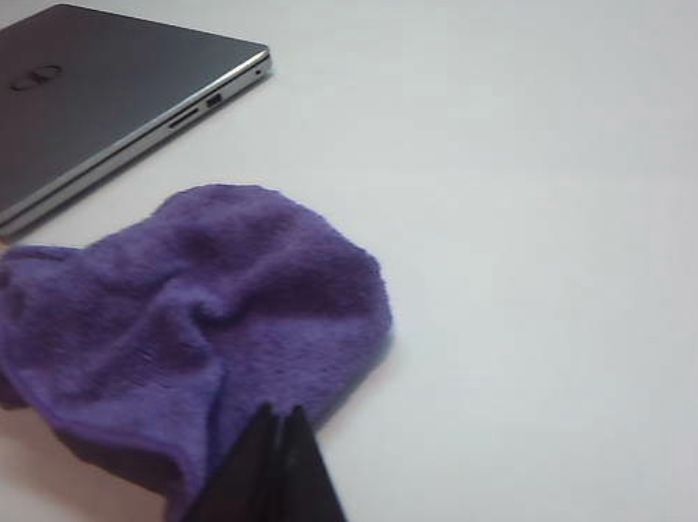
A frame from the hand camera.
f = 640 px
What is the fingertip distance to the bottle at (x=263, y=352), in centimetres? No bottle in this image.
Along the approach axis only, how far from the fingertips to the purple rag at (x=188, y=328), in centimetres? Approx. 11.6 cm.
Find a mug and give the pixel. Not in view.
